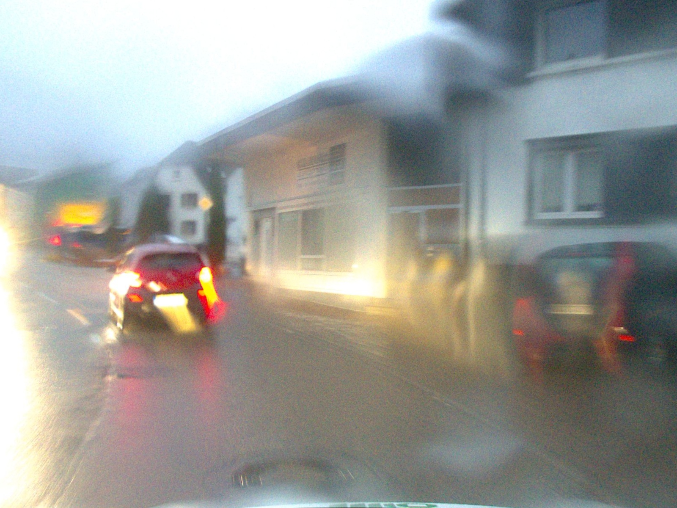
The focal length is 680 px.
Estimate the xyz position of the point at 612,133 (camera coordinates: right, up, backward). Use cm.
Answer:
(471, 198, -1169)

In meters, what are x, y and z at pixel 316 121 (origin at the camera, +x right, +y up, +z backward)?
(-0.53, 3.01, -16.25)

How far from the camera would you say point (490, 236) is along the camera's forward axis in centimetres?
1314

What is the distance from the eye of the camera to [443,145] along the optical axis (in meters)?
14.9

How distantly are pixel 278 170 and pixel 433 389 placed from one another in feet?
49.0

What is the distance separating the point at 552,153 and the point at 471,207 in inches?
71.5

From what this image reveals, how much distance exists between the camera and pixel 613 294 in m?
7.56

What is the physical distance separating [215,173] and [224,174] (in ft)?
1.09

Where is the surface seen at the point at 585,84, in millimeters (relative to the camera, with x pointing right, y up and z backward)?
(4377, 2873, -12040)

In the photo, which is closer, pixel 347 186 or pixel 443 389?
pixel 443 389

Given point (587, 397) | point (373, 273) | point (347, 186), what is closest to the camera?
point (587, 397)

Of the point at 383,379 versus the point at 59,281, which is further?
the point at 59,281

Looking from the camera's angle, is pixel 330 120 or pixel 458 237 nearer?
pixel 458 237

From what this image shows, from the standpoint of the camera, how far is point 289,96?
1586 cm

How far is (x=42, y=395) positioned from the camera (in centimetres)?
721

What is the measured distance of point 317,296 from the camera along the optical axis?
18.4m

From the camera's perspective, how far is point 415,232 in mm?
16518

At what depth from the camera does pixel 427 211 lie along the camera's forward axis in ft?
49.3

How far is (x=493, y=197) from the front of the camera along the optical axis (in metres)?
13.2

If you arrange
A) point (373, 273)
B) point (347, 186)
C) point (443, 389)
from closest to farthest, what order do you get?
point (443, 389) < point (373, 273) < point (347, 186)

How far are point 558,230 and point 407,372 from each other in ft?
16.7

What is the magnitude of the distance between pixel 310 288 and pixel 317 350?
822 cm

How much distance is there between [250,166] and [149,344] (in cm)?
1247
